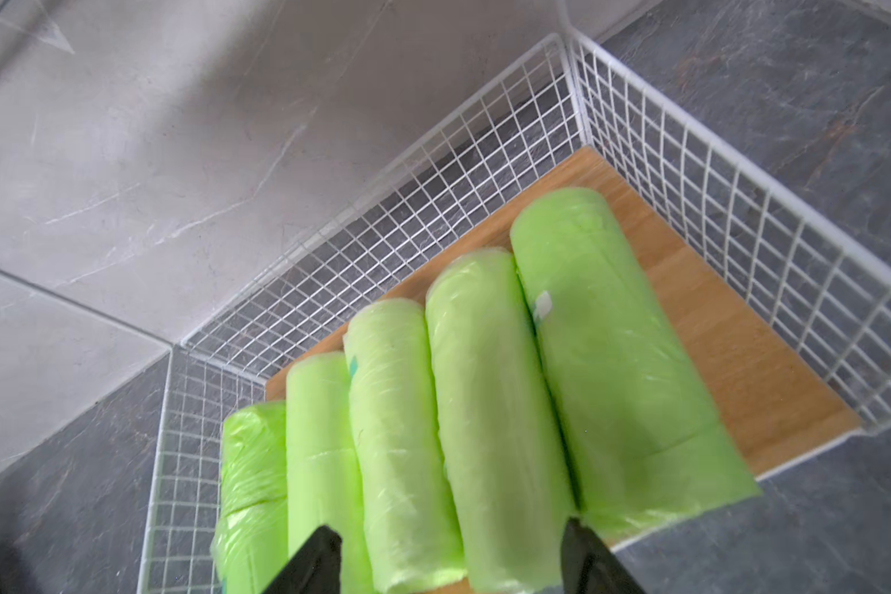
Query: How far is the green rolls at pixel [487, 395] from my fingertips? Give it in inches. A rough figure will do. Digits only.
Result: 3
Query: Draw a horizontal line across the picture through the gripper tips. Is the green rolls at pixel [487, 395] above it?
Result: yes
